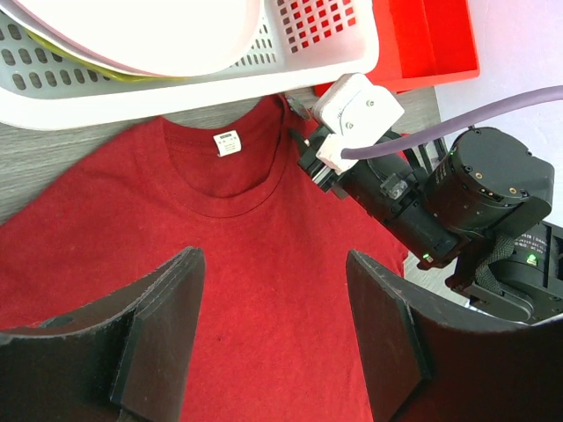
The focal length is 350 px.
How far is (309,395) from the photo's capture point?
391 mm

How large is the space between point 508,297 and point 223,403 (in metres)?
0.258

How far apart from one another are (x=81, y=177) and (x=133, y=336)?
211mm

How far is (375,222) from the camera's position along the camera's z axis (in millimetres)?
504

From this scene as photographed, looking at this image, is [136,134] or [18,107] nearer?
[18,107]

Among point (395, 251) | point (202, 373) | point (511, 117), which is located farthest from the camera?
point (511, 117)

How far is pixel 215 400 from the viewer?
0.311 metres

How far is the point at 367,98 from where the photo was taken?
0.227 m

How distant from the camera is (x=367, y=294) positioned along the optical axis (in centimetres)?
11.4

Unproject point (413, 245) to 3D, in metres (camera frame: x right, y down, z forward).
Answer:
(0.110, 0.027, 0.288)

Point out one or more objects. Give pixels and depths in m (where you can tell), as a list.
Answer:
- round black motor casing (493, 176): 0.215 m
- lilac cable (493, 109)

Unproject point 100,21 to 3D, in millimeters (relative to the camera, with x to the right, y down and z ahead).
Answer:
(-105, -111, 197)

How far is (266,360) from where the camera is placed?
35.2 cm

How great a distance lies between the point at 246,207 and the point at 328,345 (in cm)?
20.3

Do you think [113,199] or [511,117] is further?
[511,117]

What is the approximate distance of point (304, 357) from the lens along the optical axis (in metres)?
0.391

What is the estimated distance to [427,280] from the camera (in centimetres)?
61.4

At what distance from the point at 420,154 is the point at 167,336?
0.613m
